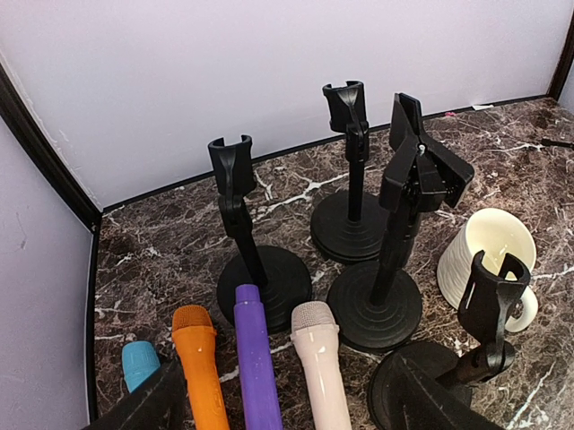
If you edit the photo so the mug and the purple microphone at (262, 411) trade places, would the purple microphone at (262, 411) then be on the left or right of the mug?
Right.
If a banner gradually covered the image from the top down, which of the purple microphone at (262, 411) or the orange microphone at (194, 333) would be hidden first?
The orange microphone.
If the mug and the purple microphone at (262, 411) were both pushed rightward across the camera's view, which of the purple microphone at (262, 411) or the mug would be in the lead?
The mug.
If this photo were flipped upside down, would the mug appear above the orange microphone at (194, 333)?
No.
Would the mug have a smaller row number than the purple microphone at (262, 411) in an image array where row 0 is the top?
Yes.
If the image were rotated 180 degrees, which side would the orange microphone at (194, 333) be on, right or left?
Right.
